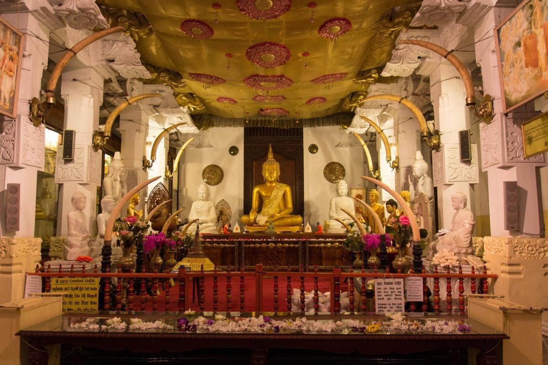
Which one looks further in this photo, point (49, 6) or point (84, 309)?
point (49, 6)

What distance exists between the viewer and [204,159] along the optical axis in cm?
1355

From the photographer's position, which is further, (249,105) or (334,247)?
(249,105)

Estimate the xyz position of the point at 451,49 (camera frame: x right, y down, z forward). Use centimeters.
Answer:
(245, -185, 570)

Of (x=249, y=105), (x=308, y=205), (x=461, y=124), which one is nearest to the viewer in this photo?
(x=461, y=124)

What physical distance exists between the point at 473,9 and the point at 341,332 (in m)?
3.80

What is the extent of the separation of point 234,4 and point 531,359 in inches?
204

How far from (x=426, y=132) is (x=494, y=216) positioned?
7.13ft

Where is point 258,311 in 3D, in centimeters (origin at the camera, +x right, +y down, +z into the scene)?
(-14, 114, 364)

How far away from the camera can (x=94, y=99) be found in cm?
652

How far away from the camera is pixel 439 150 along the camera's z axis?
6.01 meters

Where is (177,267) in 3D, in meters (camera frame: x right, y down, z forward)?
(-1.12, 0.99, 4.82)

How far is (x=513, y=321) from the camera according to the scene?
283cm

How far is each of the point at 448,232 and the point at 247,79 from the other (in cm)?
532

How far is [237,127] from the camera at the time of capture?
13500 millimetres

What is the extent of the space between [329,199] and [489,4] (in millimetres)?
9112

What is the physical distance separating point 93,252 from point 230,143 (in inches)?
325

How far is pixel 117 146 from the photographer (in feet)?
39.4

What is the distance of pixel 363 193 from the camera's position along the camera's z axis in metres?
12.1

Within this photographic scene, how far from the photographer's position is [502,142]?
4.30 m

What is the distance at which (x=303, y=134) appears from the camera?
13445mm

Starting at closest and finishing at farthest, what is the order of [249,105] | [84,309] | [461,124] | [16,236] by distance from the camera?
[84,309] < [16,236] < [461,124] < [249,105]

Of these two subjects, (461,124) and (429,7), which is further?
(461,124)
